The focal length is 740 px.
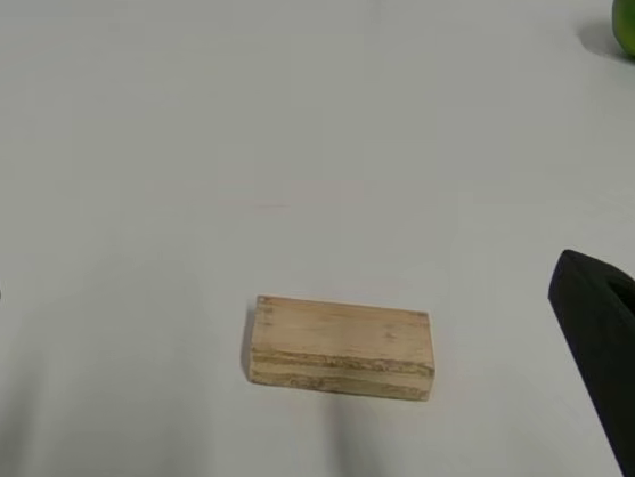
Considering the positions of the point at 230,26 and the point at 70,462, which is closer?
the point at 70,462

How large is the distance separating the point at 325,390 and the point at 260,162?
14.9cm

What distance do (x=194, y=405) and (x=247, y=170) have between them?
5.86 inches

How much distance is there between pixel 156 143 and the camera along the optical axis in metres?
0.368

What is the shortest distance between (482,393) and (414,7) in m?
0.375

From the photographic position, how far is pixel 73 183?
1.086 feet

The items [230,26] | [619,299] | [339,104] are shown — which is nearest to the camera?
[619,299]

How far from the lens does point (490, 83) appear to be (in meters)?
0.462

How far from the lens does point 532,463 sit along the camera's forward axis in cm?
23.1

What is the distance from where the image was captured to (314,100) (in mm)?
423

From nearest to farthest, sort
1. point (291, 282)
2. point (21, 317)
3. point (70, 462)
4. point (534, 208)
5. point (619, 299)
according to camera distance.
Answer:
point (619, 299) < point (70, 462) < point (21, 317) < point (291, 282) < point (534, 208)

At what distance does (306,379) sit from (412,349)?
0.036 m

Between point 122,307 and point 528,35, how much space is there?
0.379 meters

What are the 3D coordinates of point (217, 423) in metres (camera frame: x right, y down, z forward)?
(-0.032, 0.059, 0.228)

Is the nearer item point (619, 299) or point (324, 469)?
point (619, 299)

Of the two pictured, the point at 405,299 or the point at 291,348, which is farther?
the point at 405,299

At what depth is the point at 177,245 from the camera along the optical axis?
11.84 inches

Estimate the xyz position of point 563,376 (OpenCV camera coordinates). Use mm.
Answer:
(85, 49, 265)

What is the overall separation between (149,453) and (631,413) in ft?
0.495

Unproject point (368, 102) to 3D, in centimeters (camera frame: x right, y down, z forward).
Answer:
(2.7, -7.5, 42.7)

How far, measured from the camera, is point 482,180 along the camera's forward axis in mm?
370

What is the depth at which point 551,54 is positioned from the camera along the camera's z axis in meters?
0.511

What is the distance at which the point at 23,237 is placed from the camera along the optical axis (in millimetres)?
293
